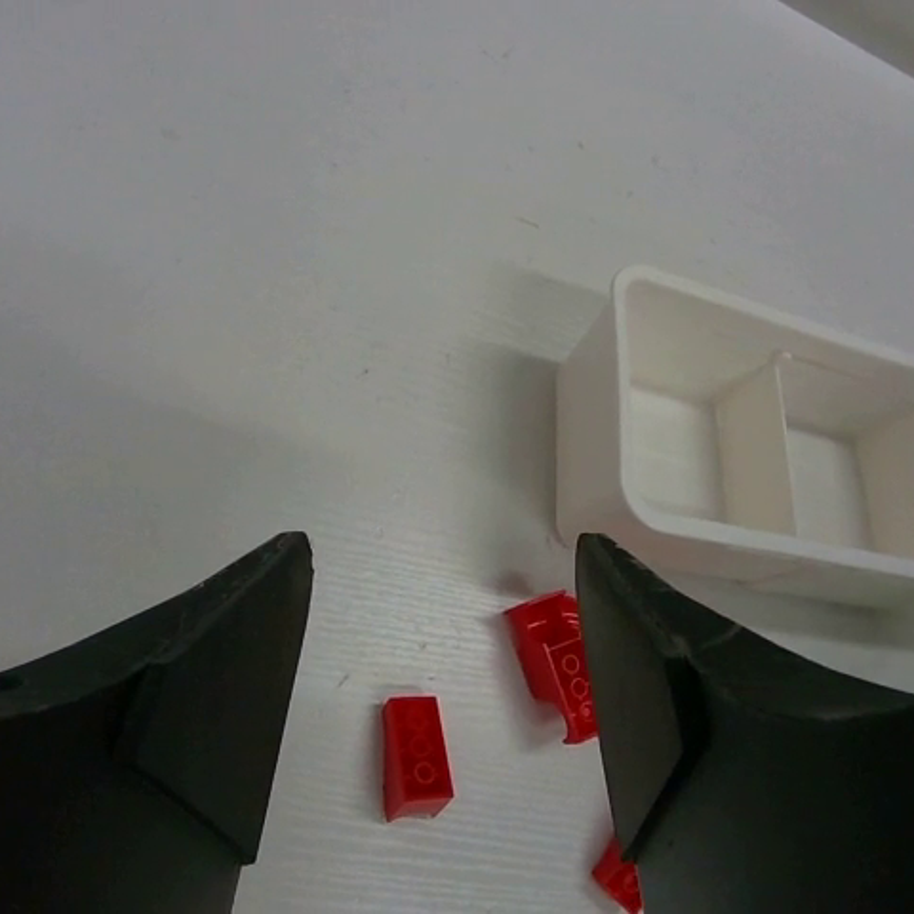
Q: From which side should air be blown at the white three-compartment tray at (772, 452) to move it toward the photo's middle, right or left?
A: right
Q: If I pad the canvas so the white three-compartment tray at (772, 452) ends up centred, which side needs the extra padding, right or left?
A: right
